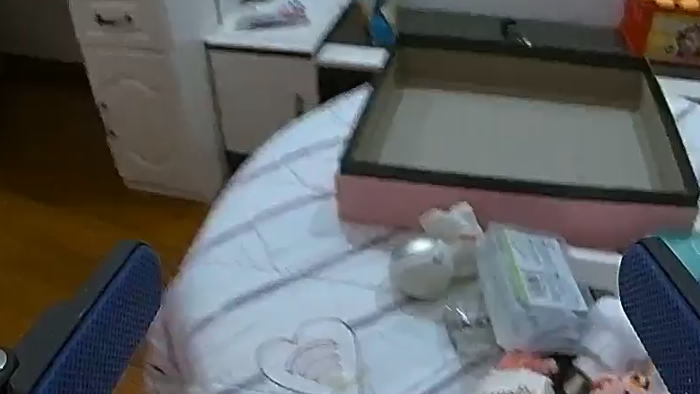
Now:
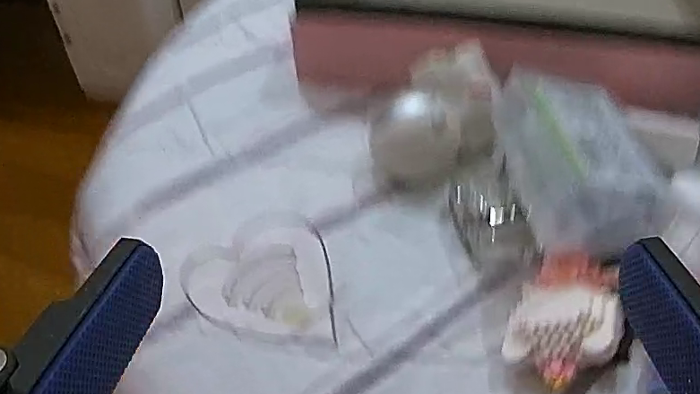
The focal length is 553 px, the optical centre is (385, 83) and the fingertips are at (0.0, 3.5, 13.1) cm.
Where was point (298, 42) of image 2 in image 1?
[340, 194]
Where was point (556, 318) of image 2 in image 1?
[505, 388]
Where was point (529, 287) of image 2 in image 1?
[492, 370]
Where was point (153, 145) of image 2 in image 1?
[231, 262]
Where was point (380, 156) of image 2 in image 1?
[396, 279]
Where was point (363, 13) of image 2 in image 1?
[389, 177]
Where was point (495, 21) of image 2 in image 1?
[486, 179]
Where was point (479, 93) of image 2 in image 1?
[467, 239]
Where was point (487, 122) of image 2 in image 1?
[472, 259]
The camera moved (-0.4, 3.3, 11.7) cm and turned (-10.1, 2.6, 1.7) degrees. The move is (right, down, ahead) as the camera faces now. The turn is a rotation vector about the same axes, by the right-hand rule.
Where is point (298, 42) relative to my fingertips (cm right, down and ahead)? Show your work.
In image 1: (340, 194)
Lens distortion: small
Without the rotation = (340, 194) rotated by (10.1, -2.6, -1.7) degrees = (318, 97)
Parallax in y = 97 − 42 = 55 px
Pixels from centre = 97 − 83 = 14 px
Depth = (focal length × move down − pixels from centre × move ahead) / parallax = (553 × 3.3 − 14 × 11.7) / 55 = (1824.9 − 163.8) / 55 = 1661.1 / 55 = 30.2 cm
Right of the camera = (x − centre x) × depth / focal length = (298 − 385) × 30.2 / 553 = -4.8 cm
Down from the camera = (y − centre y) × depth / focal length = (42 − 83) × 30.2 / 553 = -2.2 cm
From the fingertips = (right, down, depth) − fingertips = (-4.8, -2.2, 30.2) − (0.0, 3.5, 13.1) = (-4.8, -5.7, 17.1) cm
If I closed now, would that point be between the fingertips? no
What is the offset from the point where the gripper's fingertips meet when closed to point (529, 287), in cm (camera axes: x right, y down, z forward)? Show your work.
In image 1: (492, 370)
Lens distortion: too large to triangulate
Depth by eye ≈ 20.5 cm
Right of the camera ≈ 5.7 cm
Down from the camera ≈ 8.2 cm
From the fingertips = (right, down, depth) − fingertips = (5.7, 8.2, 20.5) − (0.0, 3.5, 13.1) = (5.7, 4.7, 7.4) cm
If I closed now, would that point be between the fingertips? no
